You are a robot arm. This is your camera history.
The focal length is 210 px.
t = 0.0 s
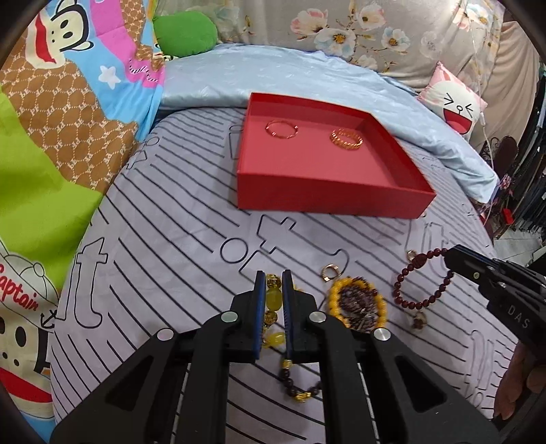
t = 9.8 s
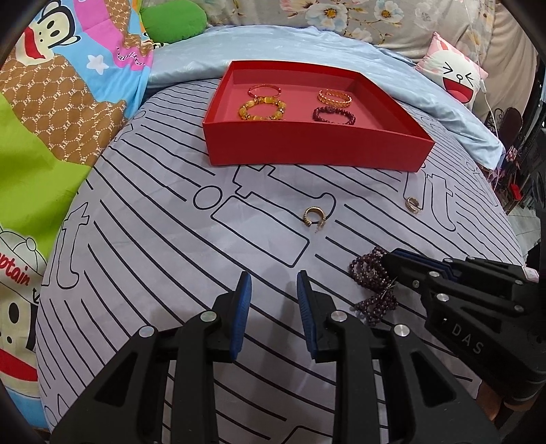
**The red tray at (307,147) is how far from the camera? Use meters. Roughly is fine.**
0.18

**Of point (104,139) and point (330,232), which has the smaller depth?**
point (330,232)

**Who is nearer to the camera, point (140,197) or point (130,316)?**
point (130,316)

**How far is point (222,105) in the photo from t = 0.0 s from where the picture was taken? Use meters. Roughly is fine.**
0.36

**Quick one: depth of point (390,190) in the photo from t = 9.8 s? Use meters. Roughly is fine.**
0.19

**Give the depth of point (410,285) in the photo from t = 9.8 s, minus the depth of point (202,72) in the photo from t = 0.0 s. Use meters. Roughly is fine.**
-0.32

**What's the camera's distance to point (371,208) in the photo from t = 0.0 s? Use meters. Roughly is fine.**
0.22

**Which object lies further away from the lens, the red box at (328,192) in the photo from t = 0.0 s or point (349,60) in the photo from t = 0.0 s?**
point (349,60) in the photo from t = 0.0 s

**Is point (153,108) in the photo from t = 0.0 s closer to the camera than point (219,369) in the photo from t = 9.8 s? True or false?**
false

